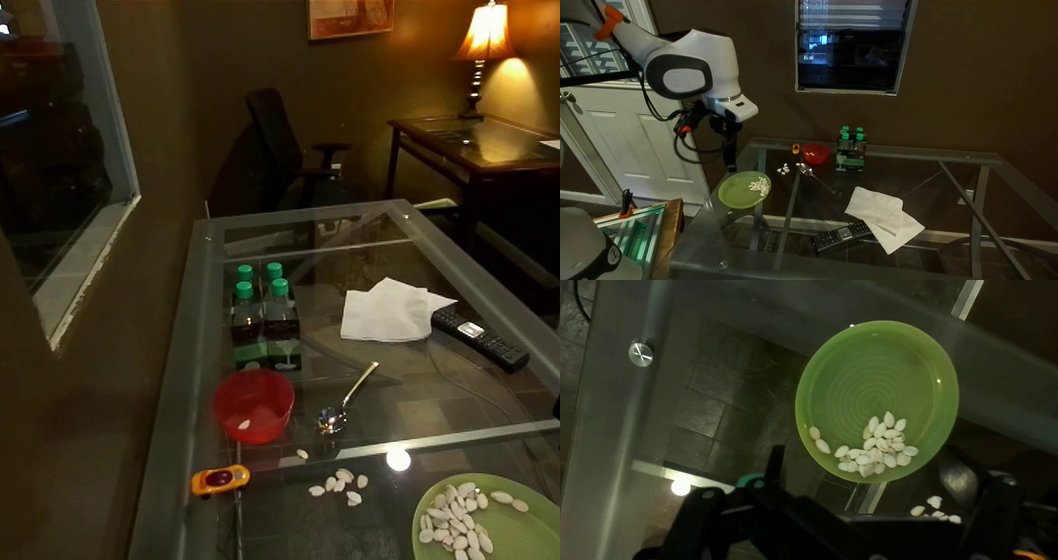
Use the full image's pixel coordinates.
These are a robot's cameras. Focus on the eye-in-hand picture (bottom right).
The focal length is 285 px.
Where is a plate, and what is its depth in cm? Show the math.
Position in the image: (867, 377)
Opposite edges: (829, 472), (923, 331)
Apparent span = sqrt((923 - 829)^2 + (472 - 331)^2) = 169 px
Physical span ≈ 18.9 cm
Distance = focal length * physical span / apparent span = 285 * 18.9 / 169 = 31.9 cm
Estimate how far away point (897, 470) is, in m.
0.356
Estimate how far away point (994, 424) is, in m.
0.367
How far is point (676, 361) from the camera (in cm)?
31.7
